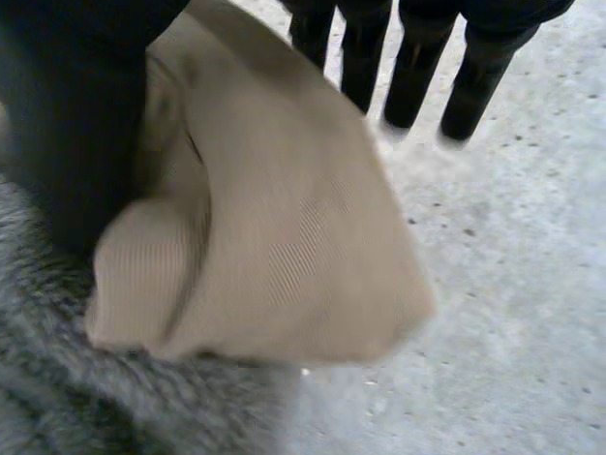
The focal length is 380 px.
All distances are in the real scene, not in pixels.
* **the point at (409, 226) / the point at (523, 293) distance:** 0.161 m
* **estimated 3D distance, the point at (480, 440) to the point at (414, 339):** 0.139 m
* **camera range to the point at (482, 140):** 0.512 m
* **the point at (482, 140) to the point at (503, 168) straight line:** 0.047 m
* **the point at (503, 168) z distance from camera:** 0.503 m
